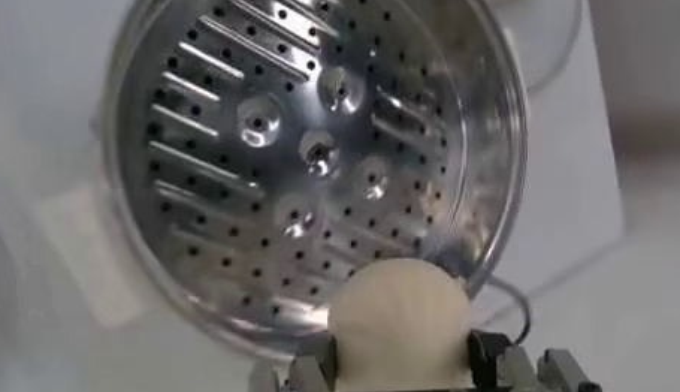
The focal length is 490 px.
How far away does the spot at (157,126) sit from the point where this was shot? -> 35.3 cm
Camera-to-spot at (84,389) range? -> 47.8 cm
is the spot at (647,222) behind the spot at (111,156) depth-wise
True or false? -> true
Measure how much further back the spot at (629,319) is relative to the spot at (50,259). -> 10.2 cm
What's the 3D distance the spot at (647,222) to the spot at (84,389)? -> 83.4 cm
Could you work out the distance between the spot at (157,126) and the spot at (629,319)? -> 55.8 cm
